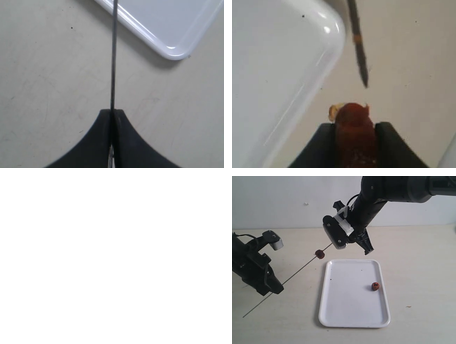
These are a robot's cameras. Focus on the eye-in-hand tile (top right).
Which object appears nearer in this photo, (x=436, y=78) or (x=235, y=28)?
(x=235, y=28)

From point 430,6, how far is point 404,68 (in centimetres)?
7.1

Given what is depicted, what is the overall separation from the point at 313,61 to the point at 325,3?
5.2 centimetres

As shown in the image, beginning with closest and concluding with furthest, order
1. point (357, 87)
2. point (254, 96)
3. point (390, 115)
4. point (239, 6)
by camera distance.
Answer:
1. point (239, 6)
2. point (254, 96)
3. point (357, 87)
4. point (390, 115)

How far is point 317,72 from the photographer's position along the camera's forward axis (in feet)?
0.853

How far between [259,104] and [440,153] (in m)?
0.281

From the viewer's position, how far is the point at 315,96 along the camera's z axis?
10.75 inches

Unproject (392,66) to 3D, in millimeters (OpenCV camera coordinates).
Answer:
(52, -19, 311)

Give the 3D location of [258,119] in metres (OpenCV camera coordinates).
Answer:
(-0.071, 0.029, 0.251)

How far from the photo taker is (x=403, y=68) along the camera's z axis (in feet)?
1.052

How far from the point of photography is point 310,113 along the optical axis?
27.8cm

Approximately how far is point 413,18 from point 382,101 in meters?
0.096

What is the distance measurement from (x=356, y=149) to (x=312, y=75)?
16.2 cm

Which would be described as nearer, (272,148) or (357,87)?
(272,148)

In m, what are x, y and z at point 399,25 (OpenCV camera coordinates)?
(0.057, -0.059, 0.295)

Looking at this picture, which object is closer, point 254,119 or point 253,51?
point 253,51

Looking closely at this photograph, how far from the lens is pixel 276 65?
0.241m

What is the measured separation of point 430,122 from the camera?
1.253 ft

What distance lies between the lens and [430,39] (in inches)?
12.83

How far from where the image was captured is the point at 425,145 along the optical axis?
1.289 ft

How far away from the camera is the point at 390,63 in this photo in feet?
1.010

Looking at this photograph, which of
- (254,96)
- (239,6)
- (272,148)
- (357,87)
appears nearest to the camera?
(239,6)
